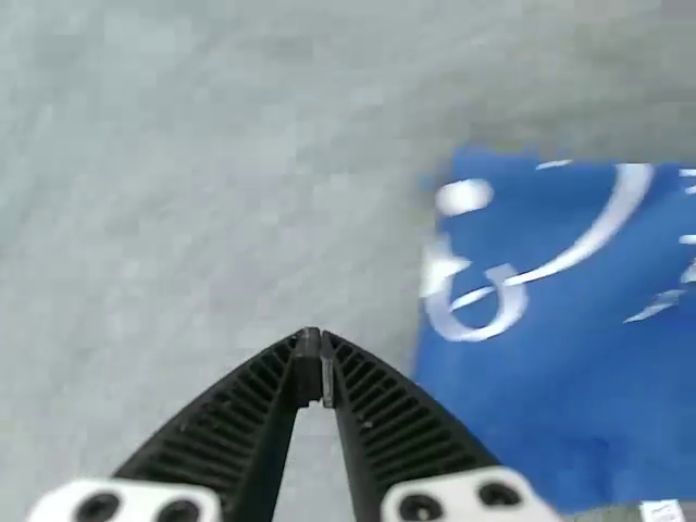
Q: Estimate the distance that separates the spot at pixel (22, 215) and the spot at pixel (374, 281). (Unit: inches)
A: Approx. 5.2 in.
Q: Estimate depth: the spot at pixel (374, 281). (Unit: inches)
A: Approx. 7.4 in.
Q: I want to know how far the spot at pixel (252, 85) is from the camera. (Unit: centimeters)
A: Approx. 16.6 cm.
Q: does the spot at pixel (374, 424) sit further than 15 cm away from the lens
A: No.
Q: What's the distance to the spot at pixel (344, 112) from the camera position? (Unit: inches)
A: Approx. 6.6 in.
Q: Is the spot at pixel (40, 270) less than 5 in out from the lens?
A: No.
